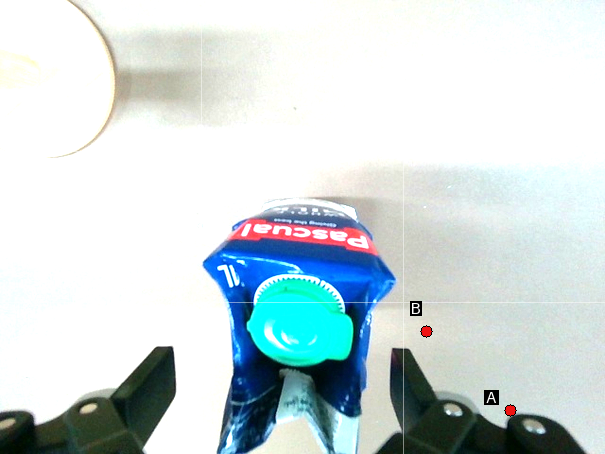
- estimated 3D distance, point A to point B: 0.119 metres
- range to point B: 0.330 metres
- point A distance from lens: 0.346 metres
